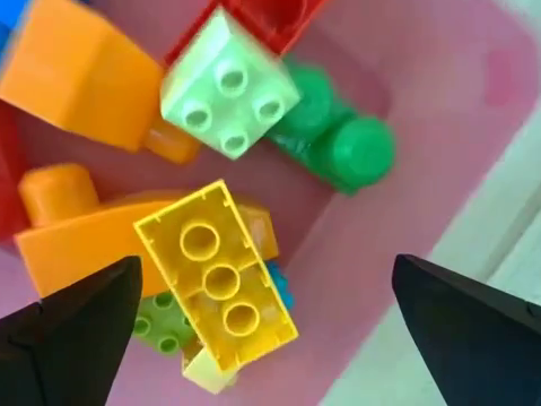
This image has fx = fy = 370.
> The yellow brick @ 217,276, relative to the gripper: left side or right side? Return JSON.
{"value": "left"}
